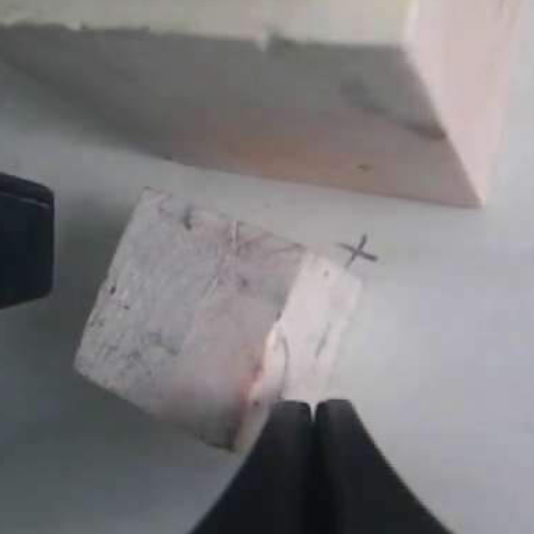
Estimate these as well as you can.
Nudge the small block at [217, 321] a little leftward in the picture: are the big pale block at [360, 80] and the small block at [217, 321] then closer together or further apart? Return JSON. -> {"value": "further apart"}
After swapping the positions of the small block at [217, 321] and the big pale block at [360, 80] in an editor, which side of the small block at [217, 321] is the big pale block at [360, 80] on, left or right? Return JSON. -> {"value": "left"}
